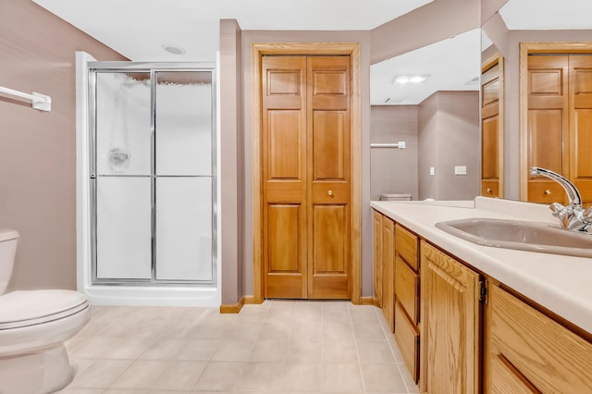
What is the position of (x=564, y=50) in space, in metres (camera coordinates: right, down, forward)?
(1.12, -0.61, 1.27)

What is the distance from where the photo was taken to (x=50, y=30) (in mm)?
2287

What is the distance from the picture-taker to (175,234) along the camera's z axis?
8.92 ft

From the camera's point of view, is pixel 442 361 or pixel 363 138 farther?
pixel 363 138

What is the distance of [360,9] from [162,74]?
1.70 m

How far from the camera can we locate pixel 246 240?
2.64 metres

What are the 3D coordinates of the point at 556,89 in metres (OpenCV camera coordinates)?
(1.13, -0.47, 1.33)

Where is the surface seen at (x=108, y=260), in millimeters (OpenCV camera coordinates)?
(-1656, 560, 2711)

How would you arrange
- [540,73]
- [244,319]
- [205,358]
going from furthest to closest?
[244,319], [205,358], [540,73]

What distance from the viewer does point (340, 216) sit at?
2.66 m

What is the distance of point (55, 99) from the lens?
2.34m

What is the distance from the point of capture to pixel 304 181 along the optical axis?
8.69 feet

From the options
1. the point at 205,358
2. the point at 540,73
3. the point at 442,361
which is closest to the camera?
the point at 442,361

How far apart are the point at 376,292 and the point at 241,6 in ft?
8.02

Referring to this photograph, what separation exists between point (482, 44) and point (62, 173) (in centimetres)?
317

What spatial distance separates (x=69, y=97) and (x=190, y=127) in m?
0.94

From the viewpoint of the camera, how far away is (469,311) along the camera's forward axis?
0.92 metres

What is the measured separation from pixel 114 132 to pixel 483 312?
2.93m

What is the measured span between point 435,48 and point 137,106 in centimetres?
249

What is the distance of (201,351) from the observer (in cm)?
189

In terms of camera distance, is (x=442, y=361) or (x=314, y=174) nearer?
(x=442, y=361)

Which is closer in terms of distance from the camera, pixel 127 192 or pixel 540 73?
pixel 540 73

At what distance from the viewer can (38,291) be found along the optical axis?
1.72m
